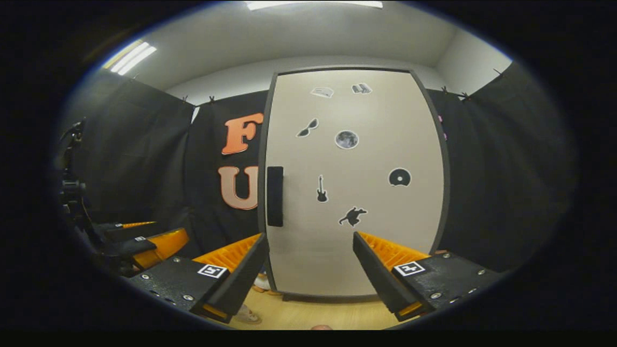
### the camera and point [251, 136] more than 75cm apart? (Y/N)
Y

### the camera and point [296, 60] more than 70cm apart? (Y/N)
Y

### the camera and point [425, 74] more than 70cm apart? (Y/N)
Y

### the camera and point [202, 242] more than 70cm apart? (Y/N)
Y

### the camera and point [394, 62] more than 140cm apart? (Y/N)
Y

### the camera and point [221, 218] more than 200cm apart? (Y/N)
N

